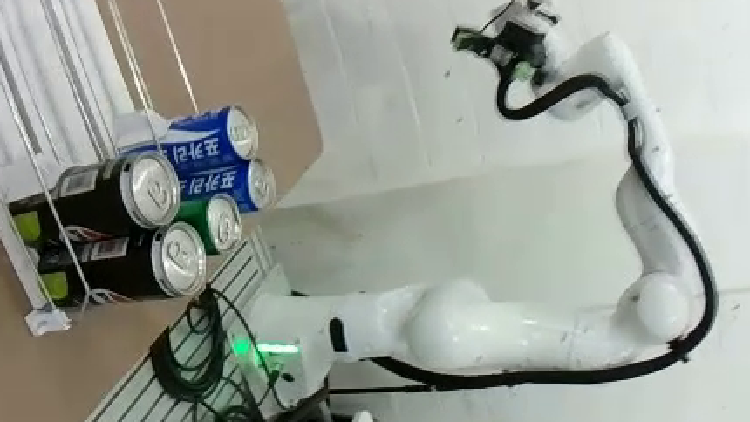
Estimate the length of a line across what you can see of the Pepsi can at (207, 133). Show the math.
Actual span: about 5.3 cm
Opposite edges: (202, 112), (216, 168)
Span in the image = sqrt((216 - 202)^2 + (168 - 112)^2) = 58 px
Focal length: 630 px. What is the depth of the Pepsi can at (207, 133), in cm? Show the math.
Distance = focal length * actual span / span in the image = 630 * 5.3 / 58 = 57.6 cm
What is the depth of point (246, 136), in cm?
57.4
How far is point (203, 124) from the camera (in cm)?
55.7
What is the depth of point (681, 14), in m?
1.542
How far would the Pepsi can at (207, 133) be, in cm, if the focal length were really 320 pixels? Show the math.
Distance = focal length * actual span / span in the image = 320 * 5.3 / 58 = 29.2 cm
